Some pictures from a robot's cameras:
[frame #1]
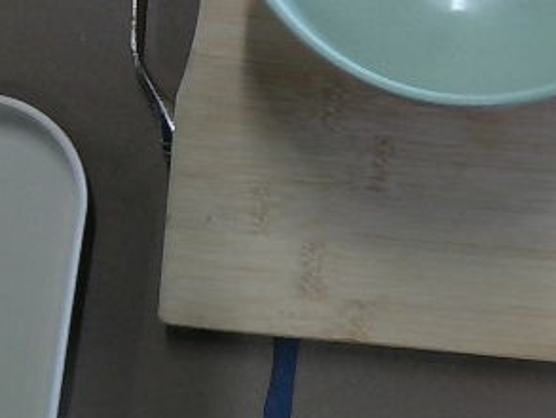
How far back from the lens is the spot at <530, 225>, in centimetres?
29.7

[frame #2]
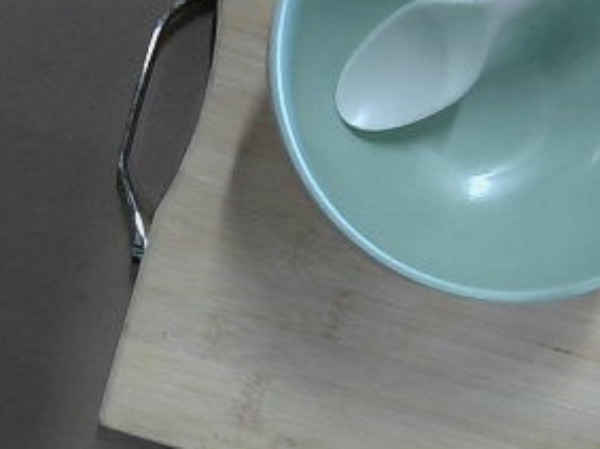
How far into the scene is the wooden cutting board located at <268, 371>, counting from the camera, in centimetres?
34.7

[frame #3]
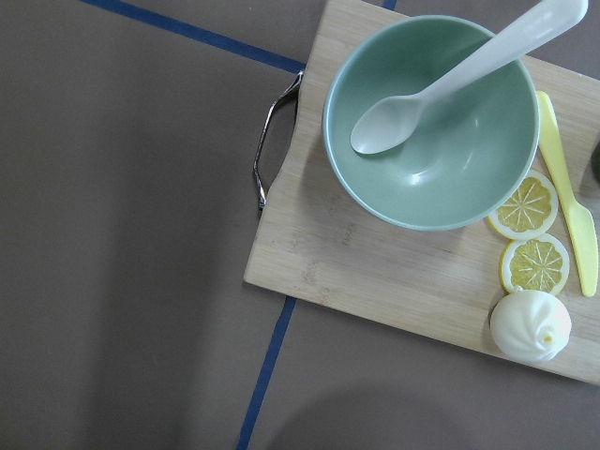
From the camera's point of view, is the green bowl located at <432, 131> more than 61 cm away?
Nope

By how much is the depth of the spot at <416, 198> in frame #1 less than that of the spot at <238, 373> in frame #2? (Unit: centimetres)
4.6

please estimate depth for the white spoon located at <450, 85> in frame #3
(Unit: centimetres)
28.4

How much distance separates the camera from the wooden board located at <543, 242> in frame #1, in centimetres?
29.7

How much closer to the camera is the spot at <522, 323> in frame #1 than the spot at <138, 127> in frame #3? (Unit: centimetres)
4.8

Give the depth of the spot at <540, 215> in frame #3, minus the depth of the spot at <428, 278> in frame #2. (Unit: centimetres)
7.3

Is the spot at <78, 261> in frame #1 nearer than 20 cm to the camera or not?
Nope

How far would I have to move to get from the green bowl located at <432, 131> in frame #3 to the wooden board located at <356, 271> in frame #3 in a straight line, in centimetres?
12.4

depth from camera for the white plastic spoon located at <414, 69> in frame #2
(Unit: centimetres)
31.8

